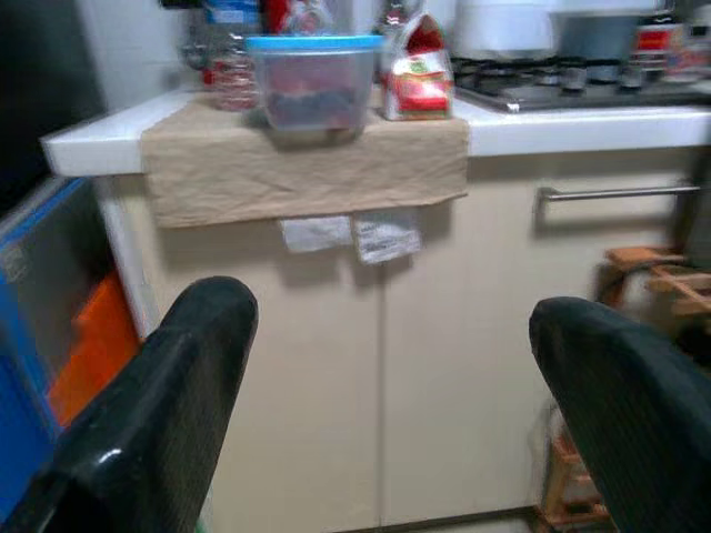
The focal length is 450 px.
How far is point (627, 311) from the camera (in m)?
0.62
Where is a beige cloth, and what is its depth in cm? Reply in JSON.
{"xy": [306, 162], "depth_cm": 47.7}
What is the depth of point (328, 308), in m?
0.60
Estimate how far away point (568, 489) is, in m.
0.78
